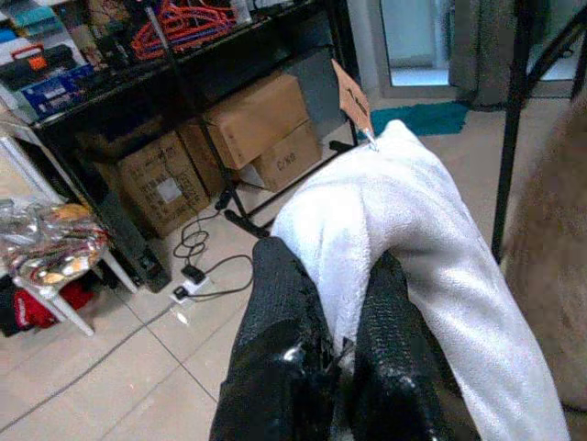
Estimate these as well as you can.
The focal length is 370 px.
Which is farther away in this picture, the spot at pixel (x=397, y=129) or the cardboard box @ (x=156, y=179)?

The cardboard box @ (x=156, y=179).

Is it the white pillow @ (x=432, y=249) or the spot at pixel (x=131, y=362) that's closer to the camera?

The white pillow @ (x=432, y=249).

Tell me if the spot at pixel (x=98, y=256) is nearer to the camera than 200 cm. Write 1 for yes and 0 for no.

1

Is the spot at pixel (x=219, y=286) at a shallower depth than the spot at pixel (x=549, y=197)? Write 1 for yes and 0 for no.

0

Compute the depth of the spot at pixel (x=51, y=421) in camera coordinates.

102.3 cm.

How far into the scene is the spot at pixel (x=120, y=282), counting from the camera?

142.1 cm.

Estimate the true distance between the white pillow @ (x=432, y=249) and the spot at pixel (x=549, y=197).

33.1 cm.

